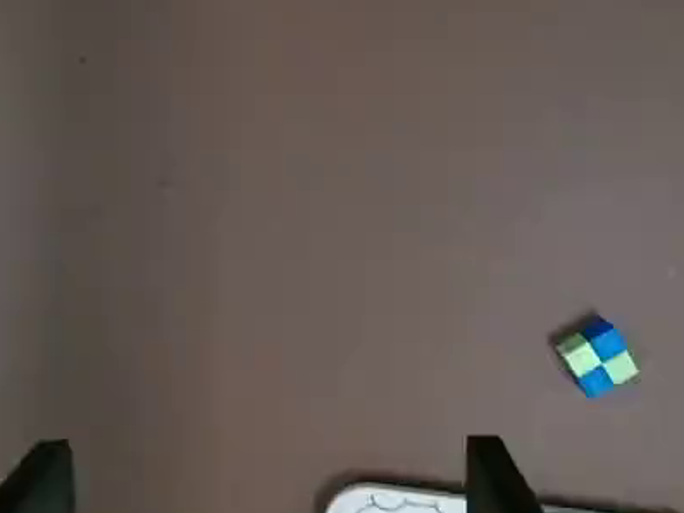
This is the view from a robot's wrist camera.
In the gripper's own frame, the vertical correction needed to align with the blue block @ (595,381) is 106 millimetres down.
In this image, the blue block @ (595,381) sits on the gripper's right.
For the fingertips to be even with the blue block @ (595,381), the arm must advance 310 millimetres.
